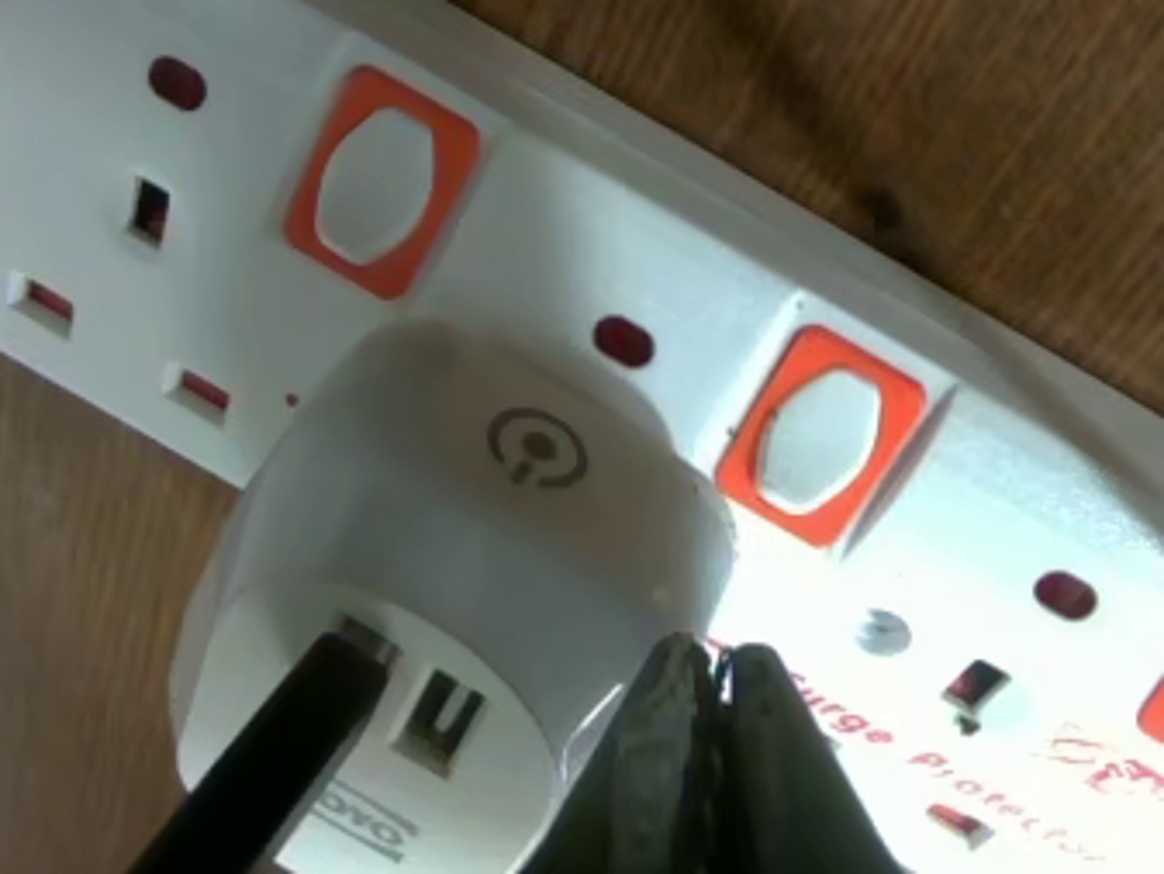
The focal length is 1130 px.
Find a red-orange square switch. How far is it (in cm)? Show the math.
Pixel: (395, 160)
Endpoints: (336, 270), (423, 97)
Size in pixels = sqrt((423 - 336)**2 + (270 - 97)**2) = 194 px
Actual size ~ 2.2 cm
Distance from the camera = focal length * actual size / size in pixels = 1130 * 2.2 / 194 = 12.8 cm
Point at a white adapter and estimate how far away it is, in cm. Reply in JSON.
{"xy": [478, 516], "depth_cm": 9.6}
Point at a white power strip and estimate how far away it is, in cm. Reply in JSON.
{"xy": [271, 164], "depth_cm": 11.9}
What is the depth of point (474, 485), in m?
0.10
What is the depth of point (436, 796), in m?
0.11
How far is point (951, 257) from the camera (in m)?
0.13
